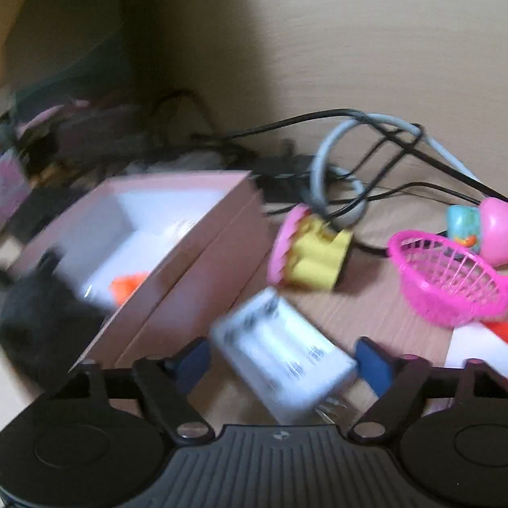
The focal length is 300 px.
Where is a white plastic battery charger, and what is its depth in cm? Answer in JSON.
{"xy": [291, 367], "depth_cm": 17.1}
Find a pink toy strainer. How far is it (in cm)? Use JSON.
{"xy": [448, 300], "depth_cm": 15.9}
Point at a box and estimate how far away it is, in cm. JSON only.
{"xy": [144, 236], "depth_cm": 30.7}
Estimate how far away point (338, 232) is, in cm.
20.5
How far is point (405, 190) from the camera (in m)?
0.279
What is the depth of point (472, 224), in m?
0.188
